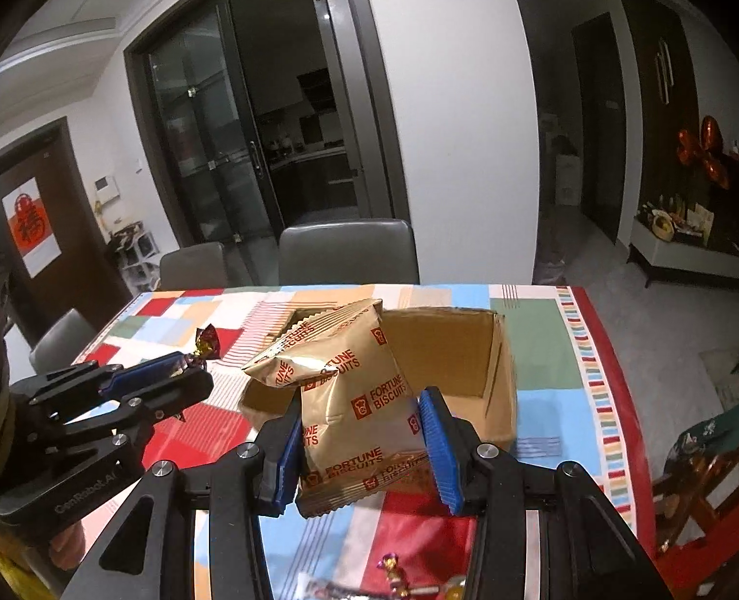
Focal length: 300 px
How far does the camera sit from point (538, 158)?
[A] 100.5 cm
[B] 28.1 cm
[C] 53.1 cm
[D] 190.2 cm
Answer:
A
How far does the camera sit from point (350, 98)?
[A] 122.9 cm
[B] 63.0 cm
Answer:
A
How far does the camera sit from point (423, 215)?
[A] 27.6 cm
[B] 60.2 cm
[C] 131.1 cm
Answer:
C
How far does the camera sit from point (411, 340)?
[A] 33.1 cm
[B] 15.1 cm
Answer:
A
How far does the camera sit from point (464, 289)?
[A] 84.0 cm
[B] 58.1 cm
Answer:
B
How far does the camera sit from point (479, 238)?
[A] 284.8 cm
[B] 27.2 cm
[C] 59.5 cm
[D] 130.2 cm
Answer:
D
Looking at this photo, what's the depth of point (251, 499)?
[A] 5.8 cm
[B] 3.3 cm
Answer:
A
